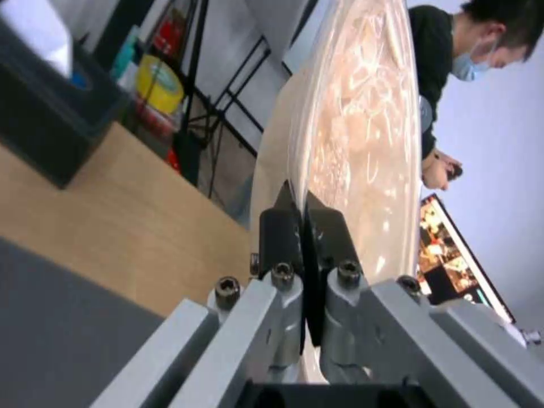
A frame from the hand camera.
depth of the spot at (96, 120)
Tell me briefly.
Roughly 36.3 cm.
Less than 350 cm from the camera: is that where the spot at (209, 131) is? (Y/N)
Y
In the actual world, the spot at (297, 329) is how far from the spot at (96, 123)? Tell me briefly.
My estimate is 37.5 cm.
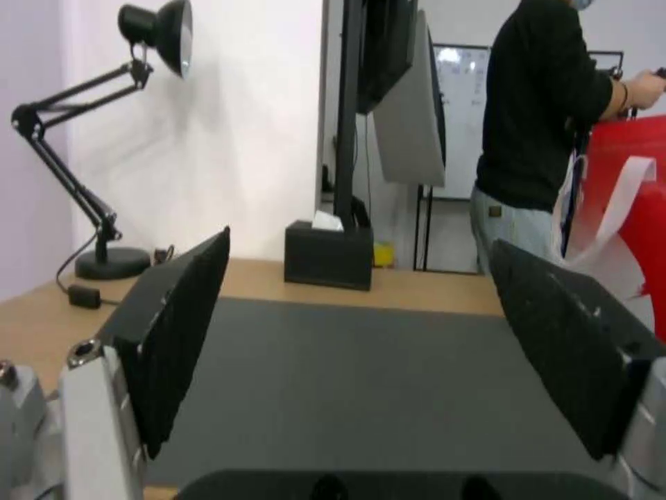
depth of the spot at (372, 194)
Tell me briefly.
Roughly 335.5 cm.
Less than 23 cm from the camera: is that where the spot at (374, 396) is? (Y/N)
N
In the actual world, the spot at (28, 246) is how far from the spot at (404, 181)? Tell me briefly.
My estimate is 192.0 cm.
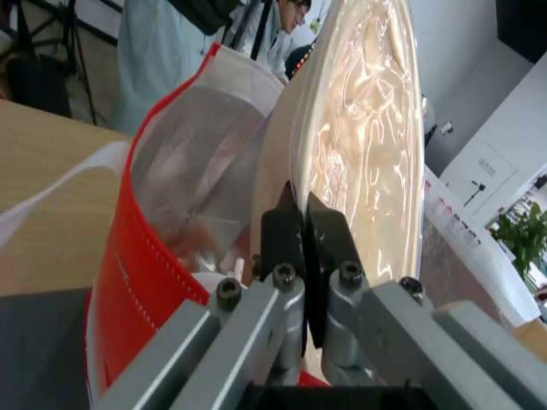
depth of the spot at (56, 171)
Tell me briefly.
Roughly 39.0 cm.
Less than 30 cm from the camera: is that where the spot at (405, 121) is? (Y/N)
Y
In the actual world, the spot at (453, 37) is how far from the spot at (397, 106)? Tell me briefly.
My estimate is 485.0 cm.
